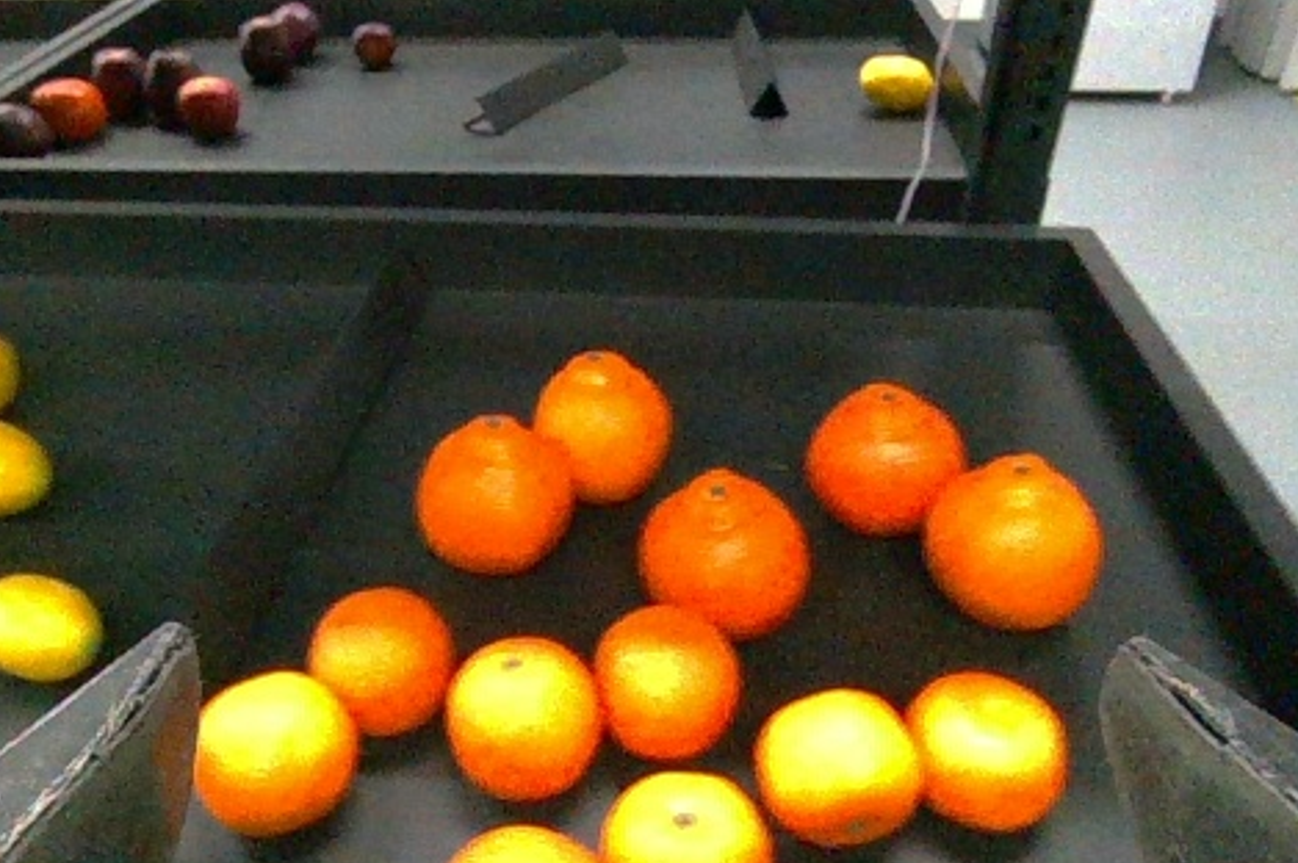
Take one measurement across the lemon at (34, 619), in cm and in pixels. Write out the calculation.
Real size ≈ 5.8 cm
Edge pixels: (16, 676), (49, 576)
Apparent size = √((49 − 16)² + (676 − 576)²) = 105 px
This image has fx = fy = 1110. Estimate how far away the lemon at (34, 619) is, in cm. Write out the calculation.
Depth = focal length × real size / apparent size = 1110 × 5.8 / 105 = 61.3 cm
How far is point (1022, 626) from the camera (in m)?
0.610
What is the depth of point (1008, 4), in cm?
88.1
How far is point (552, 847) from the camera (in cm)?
45.8
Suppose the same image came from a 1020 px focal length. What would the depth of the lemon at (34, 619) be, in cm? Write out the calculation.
Depth = focal length × real size / apparent size = 1020 × 5.8 / 105 = 56.3 cm
